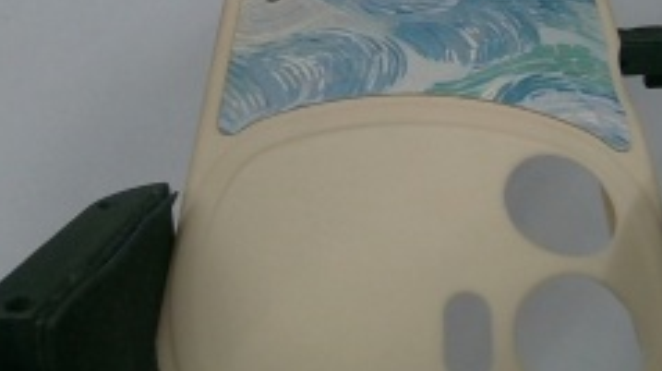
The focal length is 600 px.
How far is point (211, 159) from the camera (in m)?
0.092
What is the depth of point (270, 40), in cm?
10.3
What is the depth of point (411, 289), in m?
0.083
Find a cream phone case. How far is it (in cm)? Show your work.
Location: (416, 73)
Edges: (196, 149), (652, 179)
Apparent size = √((652 − 196)² + (179 − 149)²) = 457 px
Actual size ≈ 7.0 cm
Distance = focal length × actual size ÷ apparent size = 600 × 7.0 ÷ 457 = 9.2 cm
